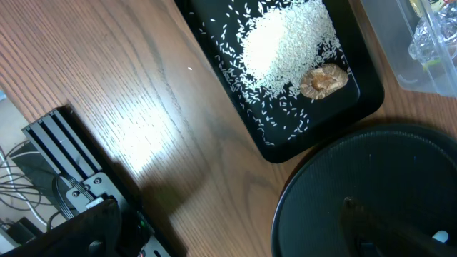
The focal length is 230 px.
The straight-line distance between the gripper tips and the black tray at [333, 111] is 12.0 inches.
